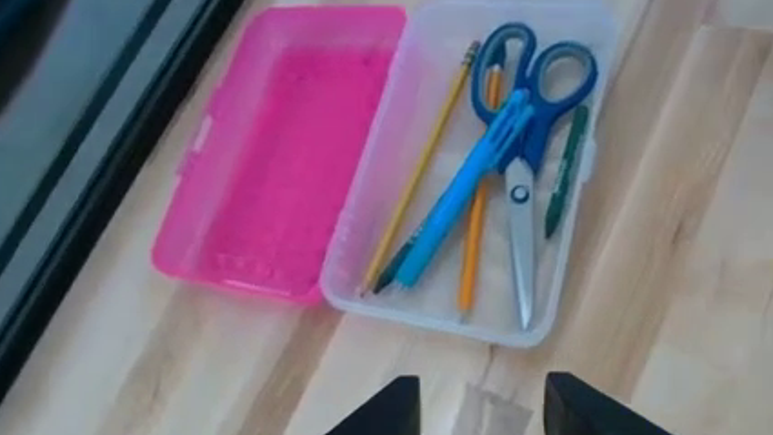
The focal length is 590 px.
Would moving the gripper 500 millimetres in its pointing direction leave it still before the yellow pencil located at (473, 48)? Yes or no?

no

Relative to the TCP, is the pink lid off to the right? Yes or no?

no

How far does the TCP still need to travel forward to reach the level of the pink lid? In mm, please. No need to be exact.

330 millimetres

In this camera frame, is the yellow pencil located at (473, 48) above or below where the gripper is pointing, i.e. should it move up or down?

up

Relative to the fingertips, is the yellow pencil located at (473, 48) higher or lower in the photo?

higher

